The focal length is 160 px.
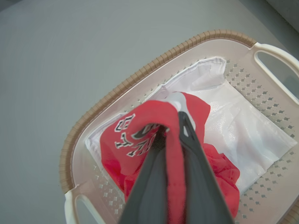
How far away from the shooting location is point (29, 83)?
0.40m

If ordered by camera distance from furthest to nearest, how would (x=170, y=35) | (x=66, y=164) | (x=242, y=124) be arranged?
(x=170, y=35), (x=242, y=124), (x=66, y=164)

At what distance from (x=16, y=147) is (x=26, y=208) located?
0.13 meters

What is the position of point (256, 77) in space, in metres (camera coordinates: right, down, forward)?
(0.166, -0.054, 0.224)

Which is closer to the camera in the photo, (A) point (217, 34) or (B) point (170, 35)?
(A) point (217, 34)

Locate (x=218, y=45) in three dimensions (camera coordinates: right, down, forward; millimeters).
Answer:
(105, -102, 230)

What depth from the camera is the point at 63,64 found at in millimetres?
403

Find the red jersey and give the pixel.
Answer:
[126, 138]

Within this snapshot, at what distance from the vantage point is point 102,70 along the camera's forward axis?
0.39 m

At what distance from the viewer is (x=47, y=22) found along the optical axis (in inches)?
17.03

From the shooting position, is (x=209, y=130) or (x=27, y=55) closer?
(x=209, y=130)

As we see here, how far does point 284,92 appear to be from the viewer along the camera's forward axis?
196 millimetres

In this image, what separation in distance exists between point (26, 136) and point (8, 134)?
0.04 m

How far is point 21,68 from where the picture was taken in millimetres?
410

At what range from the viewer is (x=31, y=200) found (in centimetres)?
34.0

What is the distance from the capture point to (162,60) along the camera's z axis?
8.86 inches

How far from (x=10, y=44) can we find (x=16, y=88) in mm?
122

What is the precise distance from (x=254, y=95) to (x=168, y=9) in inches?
12.67
